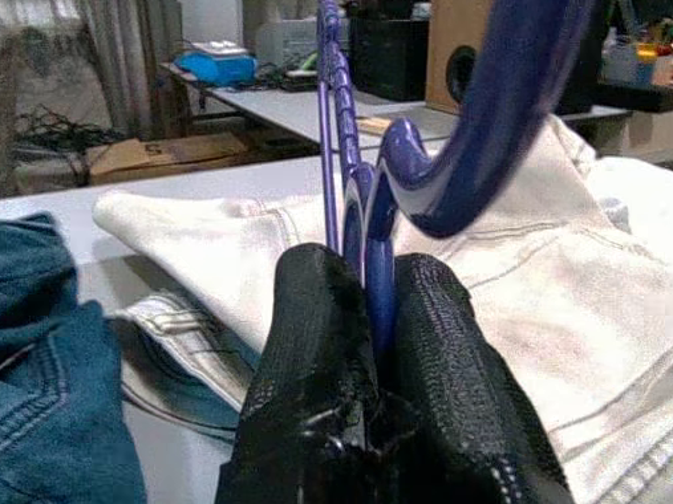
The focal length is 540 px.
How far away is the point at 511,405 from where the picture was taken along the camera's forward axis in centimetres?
6.3

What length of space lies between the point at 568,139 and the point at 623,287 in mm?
169

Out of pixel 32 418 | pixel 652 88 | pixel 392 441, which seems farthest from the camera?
pixel 652 88

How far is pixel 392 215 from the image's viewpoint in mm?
79

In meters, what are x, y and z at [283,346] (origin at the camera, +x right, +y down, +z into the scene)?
(-0.007, 0.012, 0.069)

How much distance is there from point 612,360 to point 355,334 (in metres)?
0.231

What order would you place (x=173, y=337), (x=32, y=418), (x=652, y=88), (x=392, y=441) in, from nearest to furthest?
1. (x=392, y=441)
2. (x=32, y=418)
3. (x=173, y=337)
4. (x=652, y=88)

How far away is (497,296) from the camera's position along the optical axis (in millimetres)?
311

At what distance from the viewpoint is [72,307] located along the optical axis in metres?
0.294

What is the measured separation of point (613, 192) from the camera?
380 mm

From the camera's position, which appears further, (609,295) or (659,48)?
(659,48)

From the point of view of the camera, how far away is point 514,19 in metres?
0.056

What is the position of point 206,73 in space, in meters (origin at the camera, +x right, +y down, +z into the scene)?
(-0.344, -0.471, 1.396)

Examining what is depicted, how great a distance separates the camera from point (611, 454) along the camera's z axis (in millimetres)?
213

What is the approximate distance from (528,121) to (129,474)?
0.225m

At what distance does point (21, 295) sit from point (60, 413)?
8.3 cm

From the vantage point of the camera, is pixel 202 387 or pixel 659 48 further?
pixel 659 48

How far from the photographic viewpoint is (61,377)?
241 millimetres

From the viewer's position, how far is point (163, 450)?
10.67 inches

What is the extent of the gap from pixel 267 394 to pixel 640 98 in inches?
46.57

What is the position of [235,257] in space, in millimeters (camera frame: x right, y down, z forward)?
(-54, 3, 286)

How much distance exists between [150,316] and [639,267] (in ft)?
0.878

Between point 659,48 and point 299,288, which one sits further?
point 659,48
